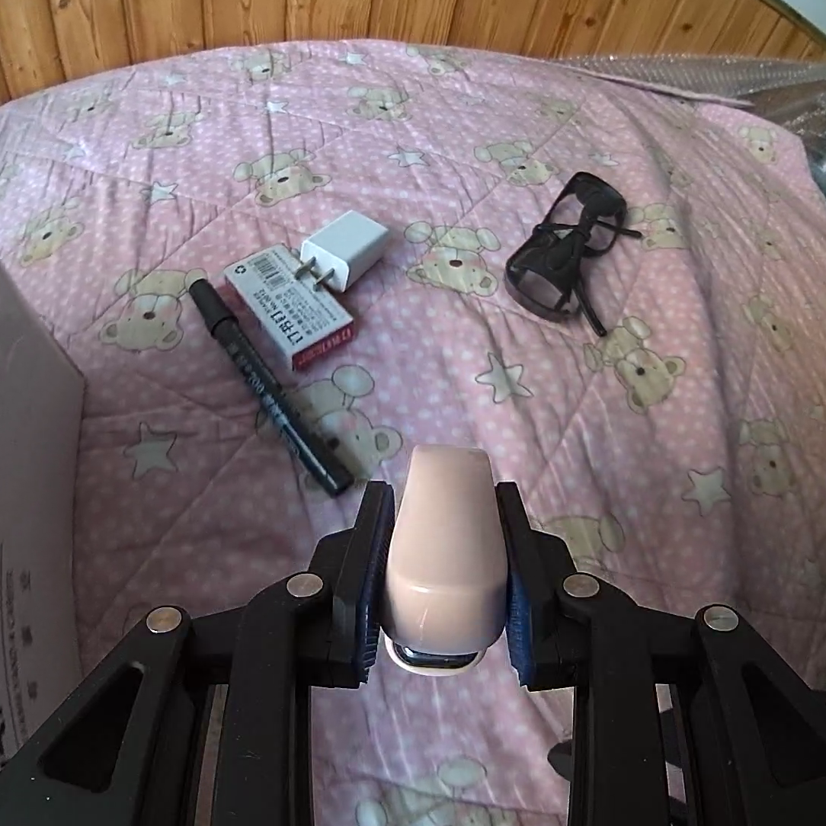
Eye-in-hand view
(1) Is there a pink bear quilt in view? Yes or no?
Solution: Yes.
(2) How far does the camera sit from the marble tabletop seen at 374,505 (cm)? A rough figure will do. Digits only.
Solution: Not in view.
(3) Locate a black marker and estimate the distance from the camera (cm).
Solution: 262,380, 20 cm
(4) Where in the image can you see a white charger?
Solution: 346,251
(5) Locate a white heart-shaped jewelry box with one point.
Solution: No white heart-shaped jewelry box in this image.
